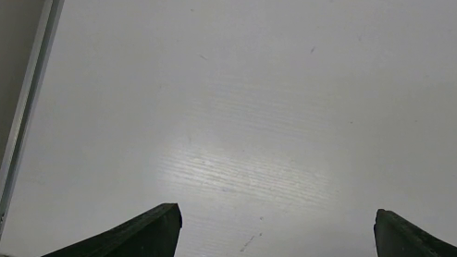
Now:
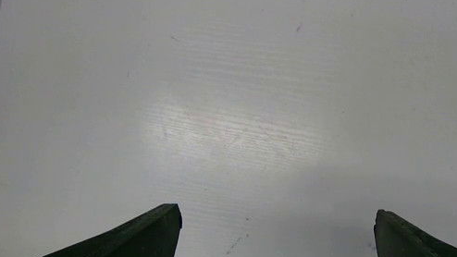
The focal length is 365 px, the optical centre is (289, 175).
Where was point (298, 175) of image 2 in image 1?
[309, 179]
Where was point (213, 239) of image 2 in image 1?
[228, 238]
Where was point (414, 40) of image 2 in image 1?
[416, 62]
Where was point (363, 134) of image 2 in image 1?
[369, 143]
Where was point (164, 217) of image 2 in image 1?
on the gripper
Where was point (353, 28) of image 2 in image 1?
[361, 51]
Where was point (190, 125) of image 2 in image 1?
[212, 133]
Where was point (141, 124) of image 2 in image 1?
[168, 131]
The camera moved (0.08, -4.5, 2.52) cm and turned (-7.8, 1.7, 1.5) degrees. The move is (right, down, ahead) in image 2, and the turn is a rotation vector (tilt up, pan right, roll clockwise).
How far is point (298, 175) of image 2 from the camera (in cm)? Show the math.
Same point in image 1: (309, 179)
Lens distortion: small
Corrected for the turn = (309, 179) rotated by (7.8, -1.7, -1.5) degrees = (298, 129)
Parallax in y = 129 - 175 = -46 px
Pixels from centre = 129 - 175 = -46 px
Depth = (focal length * move down - pixels from centre * move ahead) / parallax = (365 * (-4.5) - (-46) * 2.52) / (-46) = (-1642.5 - (-115.92)) / (-46) = -1526.58 / (-46) = 33.2 cm
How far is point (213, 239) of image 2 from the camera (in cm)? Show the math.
Same point in image 1: (228, 238)
Lens distortion: small
Corrected for the turn = (228, 238) rotated by (7.8, -1.7, -1.5) degrees = (219, 190)
Parallax in y = 190 - 239 = -49 px
Pixels from centre = 190 - 175 = 15 px
Depth = (focal length * move down - pixels from centre * move ahead) / parallax = (365 * (-4.5) - 15 * 2.52) / (-49) = (-1642.5 - 37.8) / (-49) = -1680.3 / (-49) = 34.3 cm
